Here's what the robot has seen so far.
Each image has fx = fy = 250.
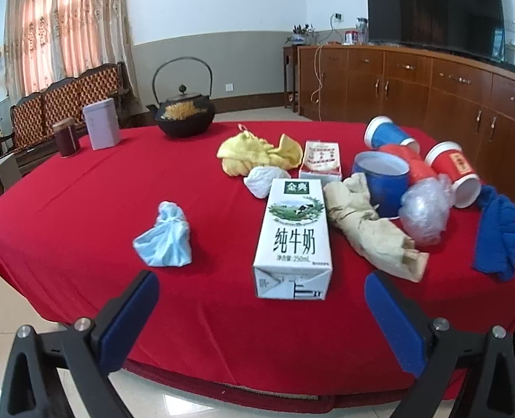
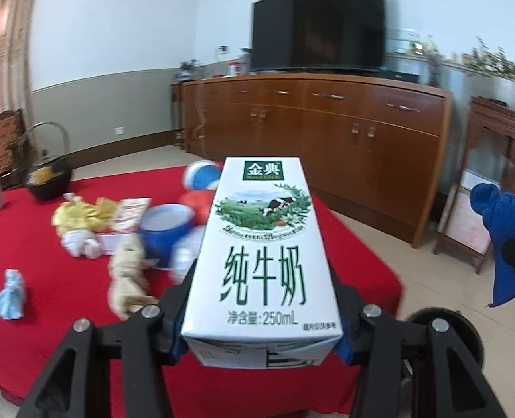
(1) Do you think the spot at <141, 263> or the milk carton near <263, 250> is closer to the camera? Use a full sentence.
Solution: The nearer to the camera, of the spot at <141, 263> and the milk carton near <263, 250>, is the milk carton near <263, 250>.
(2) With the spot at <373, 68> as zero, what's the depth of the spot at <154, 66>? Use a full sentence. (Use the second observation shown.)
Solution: From the camera, the spot at <154, 66> is more distant than the spot at <373, 68> by 1177 millimeters.
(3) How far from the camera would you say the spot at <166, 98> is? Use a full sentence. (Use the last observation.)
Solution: The range from the camera to the spot at <166, 98> is 2569 millimeters.
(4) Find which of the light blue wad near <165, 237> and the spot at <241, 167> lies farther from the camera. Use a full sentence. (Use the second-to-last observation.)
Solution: Between the light blue wad near <165, 237> and the spot at <241, 167>, the more distant from the lens is the spot at <241, 167>.
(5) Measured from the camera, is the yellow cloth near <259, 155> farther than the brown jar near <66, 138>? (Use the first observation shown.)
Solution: No
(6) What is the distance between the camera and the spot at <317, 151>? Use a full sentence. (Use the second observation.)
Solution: The camera is separated from the spot at <317, 151> by 1326 millimeters.
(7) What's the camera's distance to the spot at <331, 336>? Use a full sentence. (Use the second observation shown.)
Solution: The estimated depth of the spot at <331, 336> from the camera is 71 millimeters.
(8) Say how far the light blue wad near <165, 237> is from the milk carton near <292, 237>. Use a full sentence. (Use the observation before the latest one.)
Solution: distance from the light blue wad near <165, 237> to the milk carton near <292, 237> is roughly 111 millimeters
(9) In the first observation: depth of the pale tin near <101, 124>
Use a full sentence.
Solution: Relative to the camera, the pale tin near <101, 124> sits at a depth of 512 millimeters.
